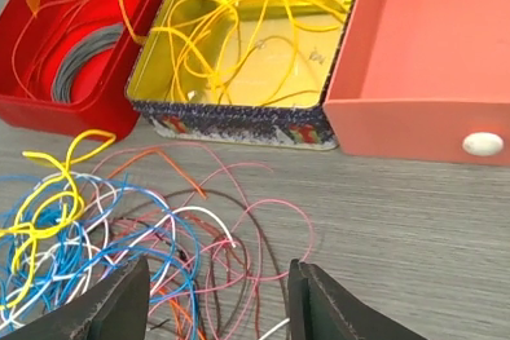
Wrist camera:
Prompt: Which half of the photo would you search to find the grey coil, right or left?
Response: Left

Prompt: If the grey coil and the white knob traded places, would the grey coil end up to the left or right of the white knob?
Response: Right

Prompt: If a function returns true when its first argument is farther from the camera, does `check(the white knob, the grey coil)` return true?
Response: No

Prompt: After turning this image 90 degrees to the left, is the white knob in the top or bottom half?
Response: Top

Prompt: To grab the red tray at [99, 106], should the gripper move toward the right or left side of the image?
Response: Left

